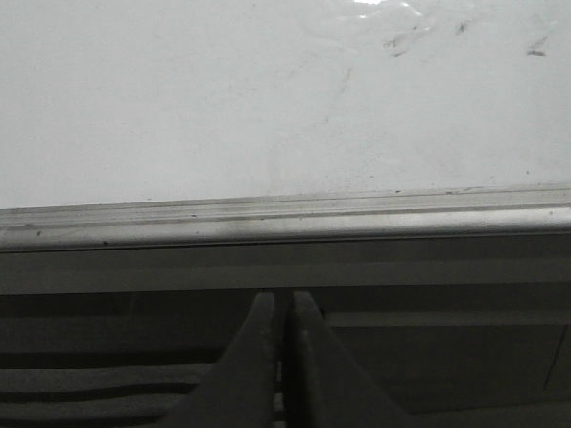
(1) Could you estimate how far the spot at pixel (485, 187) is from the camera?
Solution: 21.7 cm.
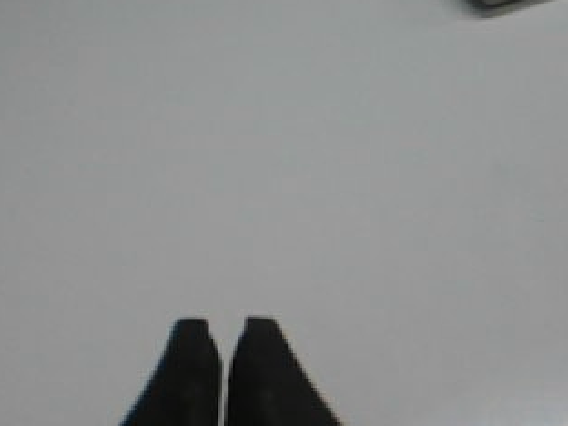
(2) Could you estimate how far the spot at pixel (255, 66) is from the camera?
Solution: 55.8 cm.
